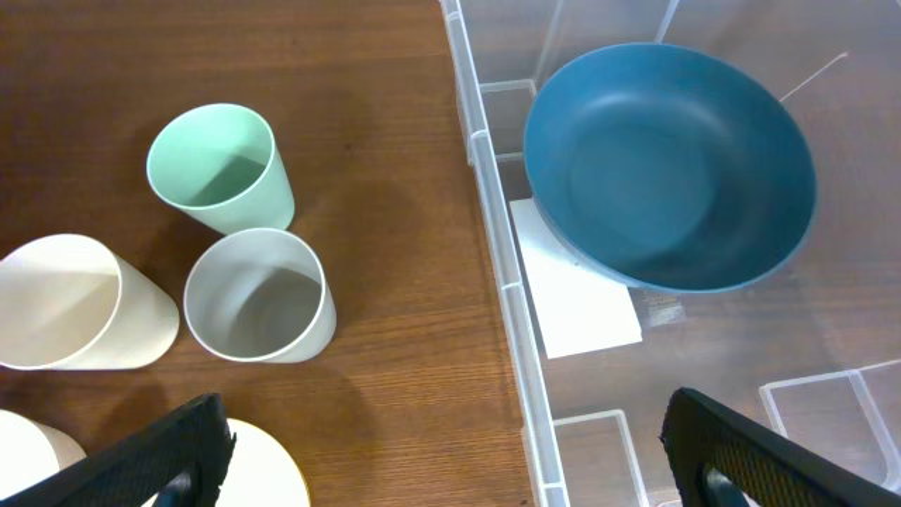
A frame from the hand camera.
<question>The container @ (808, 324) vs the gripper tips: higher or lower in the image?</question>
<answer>Higher.</answer>
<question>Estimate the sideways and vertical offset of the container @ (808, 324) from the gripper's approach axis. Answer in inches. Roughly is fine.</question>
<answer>Right by 10 inches, then down by 5 inches.</answer>
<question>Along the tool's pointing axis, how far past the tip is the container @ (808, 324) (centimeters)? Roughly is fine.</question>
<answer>21 centimeters.</answer>
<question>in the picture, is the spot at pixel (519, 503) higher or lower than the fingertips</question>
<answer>Lower.</answer>
